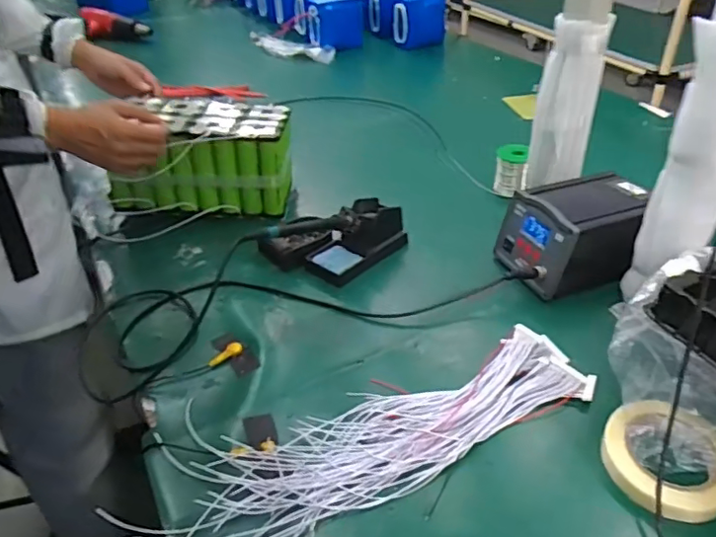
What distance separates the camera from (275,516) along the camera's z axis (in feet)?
1.60

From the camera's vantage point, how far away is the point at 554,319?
691 mm

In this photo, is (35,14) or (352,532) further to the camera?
(35,14)

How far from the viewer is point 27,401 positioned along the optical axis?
91.0cm

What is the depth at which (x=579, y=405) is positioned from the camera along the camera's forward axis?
57.2 cm

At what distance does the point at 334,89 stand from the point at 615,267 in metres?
1.15

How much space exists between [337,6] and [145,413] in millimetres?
1345

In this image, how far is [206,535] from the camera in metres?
0.48

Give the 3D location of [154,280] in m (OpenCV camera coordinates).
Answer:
(-0.282, 0.017, 0.802)

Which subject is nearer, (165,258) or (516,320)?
(516,320)

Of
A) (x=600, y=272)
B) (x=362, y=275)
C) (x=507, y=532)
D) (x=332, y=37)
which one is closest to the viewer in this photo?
(x=507, y=532)

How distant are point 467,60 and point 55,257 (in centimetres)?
127.3

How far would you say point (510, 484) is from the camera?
50.7 cm

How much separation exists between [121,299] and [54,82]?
1395 millimetres

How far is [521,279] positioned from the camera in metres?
0.72

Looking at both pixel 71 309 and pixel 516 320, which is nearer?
pixel 516 320

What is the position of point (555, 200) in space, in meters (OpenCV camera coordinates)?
(0.258, -0.088, 0.721)

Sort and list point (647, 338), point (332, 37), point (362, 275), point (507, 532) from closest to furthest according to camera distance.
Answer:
point (507, 532), point (647, 338), point (362, 275), point (332, 37)

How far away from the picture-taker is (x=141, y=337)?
0.70m

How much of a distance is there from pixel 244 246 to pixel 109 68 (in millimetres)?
454

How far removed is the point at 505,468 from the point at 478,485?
0.108ft

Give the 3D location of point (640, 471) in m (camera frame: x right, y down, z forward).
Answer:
(0.257, 0.185, 0.498)

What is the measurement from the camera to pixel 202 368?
25.38 inches
